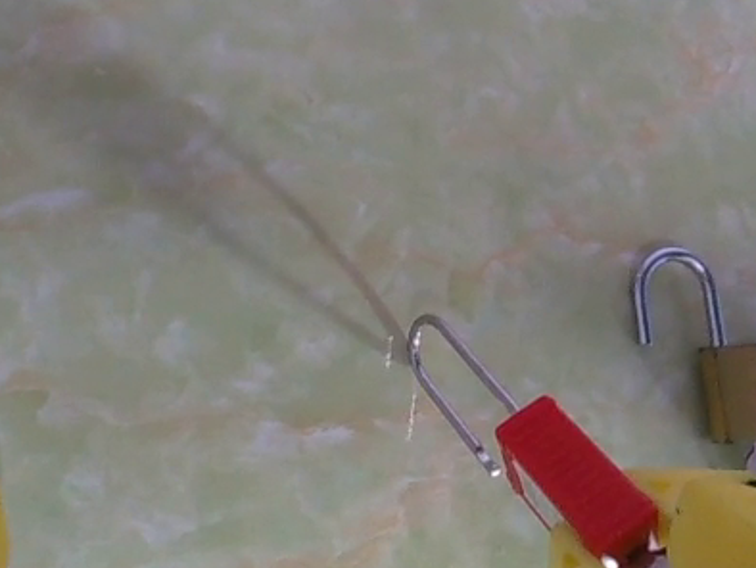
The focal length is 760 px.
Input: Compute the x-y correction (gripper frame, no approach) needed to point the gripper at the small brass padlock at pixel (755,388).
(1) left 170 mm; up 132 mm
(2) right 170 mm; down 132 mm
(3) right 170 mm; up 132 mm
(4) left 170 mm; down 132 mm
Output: 2
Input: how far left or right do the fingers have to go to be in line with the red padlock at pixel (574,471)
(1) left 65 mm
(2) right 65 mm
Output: 2
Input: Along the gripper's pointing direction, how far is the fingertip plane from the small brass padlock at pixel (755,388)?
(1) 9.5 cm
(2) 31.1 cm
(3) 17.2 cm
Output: 3
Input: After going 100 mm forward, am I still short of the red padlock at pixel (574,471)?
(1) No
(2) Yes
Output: 1
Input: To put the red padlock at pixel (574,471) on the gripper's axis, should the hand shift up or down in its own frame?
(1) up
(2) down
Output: 2
